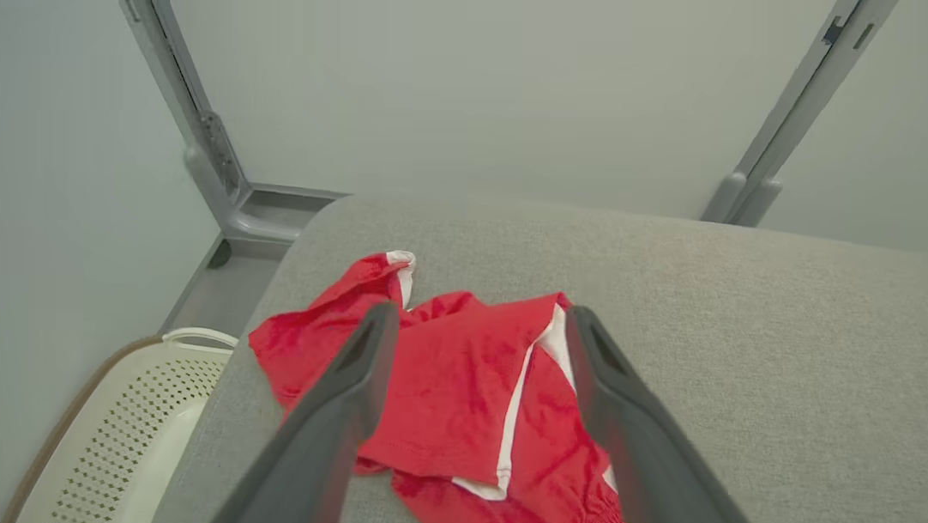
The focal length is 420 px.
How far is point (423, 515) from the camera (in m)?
0.244
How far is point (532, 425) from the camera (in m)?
0.268
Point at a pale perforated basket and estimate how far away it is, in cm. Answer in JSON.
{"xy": [108, 455], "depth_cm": 53.4}
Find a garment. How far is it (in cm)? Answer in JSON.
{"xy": [450, 386], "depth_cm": 27.0}
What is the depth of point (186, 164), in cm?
66.7
